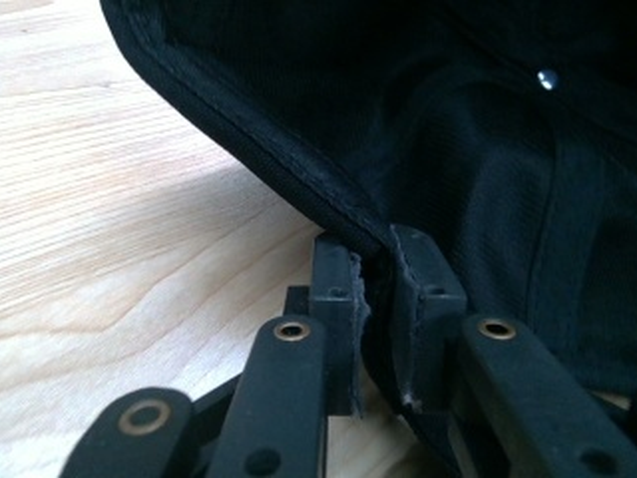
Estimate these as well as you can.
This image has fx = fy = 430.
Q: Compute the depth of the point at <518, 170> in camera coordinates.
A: 14.2cm
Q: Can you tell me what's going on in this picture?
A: A robot-style gripper has its two jaws at the hemmed edge of a dark cloth item lying on a pale wooden surface.
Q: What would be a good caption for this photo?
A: Dark jaws closing in on the edge of a piece of black cloth.
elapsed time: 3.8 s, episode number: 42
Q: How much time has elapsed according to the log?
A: 3.8 s
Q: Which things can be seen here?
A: A two-fingered gripper, a piece of dark fabric with a small shiny round fastener, and a light wood-grain surface.
